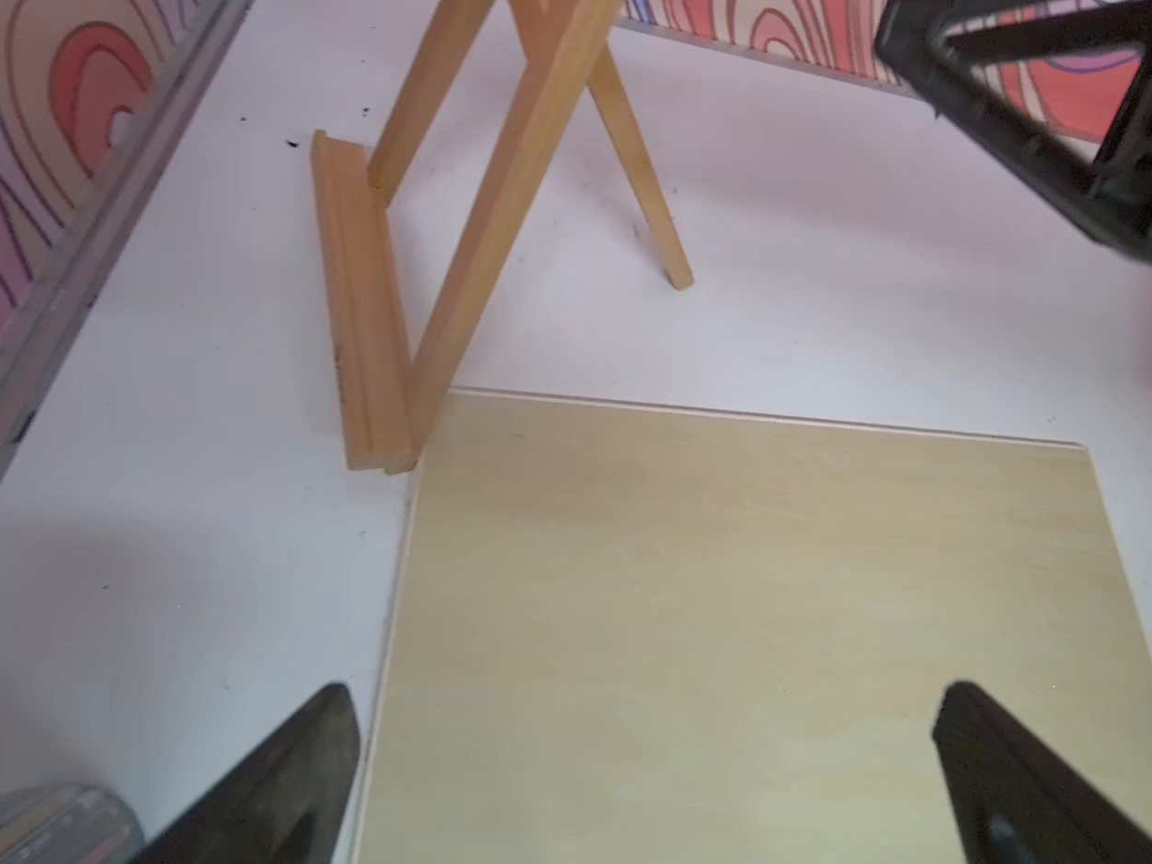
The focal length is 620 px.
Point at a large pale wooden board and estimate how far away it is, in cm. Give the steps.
Location: (694, 604)
Endpoints: (388, 664), (1150, 664)
Size in the image = 1150 - 388 = 762 px
Physical size: about 44.7 cm
Depth = focal length * physical size / size in the image = 620 * 44.7 / 762 = 36.4 cm
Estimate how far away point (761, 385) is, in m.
0.418
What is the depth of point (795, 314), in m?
0.449
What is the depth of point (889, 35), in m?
0.155
